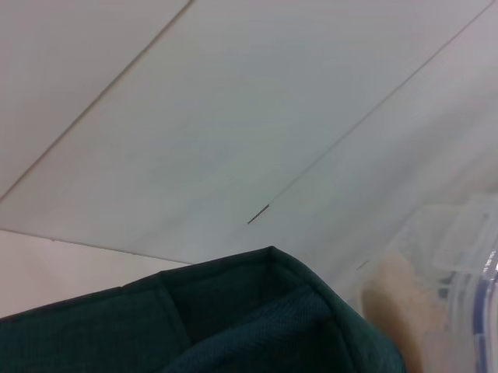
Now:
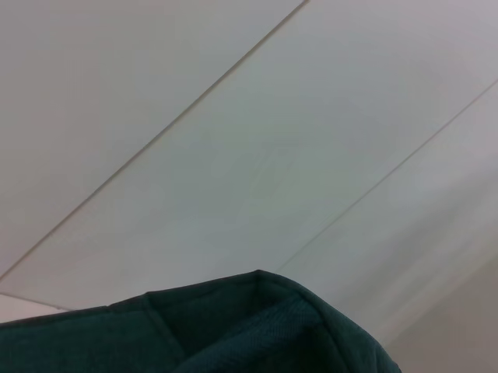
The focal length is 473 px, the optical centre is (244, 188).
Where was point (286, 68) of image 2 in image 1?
out of view
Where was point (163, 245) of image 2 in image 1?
[154, 175]
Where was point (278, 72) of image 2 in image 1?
out of view
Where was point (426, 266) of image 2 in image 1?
[430, 189]
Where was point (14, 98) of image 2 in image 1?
out of view
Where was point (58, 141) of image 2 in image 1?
[27, 66]
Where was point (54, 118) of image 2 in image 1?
[19, 41]
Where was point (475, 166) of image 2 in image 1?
[483, 83]
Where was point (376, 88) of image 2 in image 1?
out of view
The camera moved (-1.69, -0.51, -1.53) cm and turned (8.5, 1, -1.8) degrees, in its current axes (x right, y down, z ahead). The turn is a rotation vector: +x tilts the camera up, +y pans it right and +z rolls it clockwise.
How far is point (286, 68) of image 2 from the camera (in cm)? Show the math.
In image 1: out of view, so can't triangulate
Depth ≈ 43.5 cm
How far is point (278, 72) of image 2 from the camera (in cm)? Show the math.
In image 1: out of view, so can't triangulate
Depth ≈ 43.2 cm
